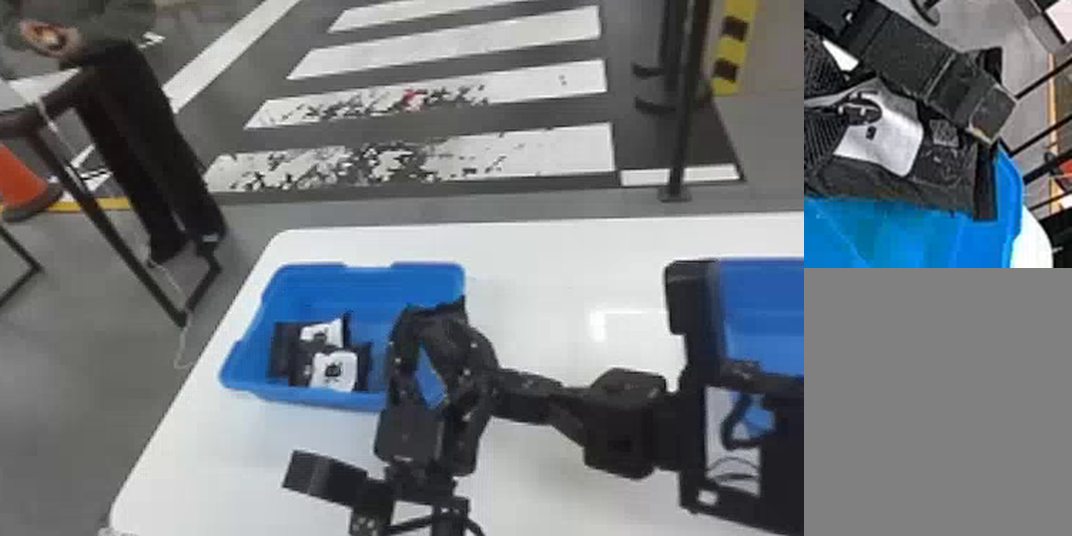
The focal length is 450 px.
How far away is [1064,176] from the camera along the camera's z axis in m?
3.356

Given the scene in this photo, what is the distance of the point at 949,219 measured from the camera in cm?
54.6

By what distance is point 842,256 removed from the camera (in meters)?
0.314

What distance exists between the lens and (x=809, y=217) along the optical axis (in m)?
0.305

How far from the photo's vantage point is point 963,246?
51.7 centimetres

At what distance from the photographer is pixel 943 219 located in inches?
21.23

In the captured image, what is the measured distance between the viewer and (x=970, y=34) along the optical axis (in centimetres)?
396.9

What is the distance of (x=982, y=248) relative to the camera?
50.0 cm
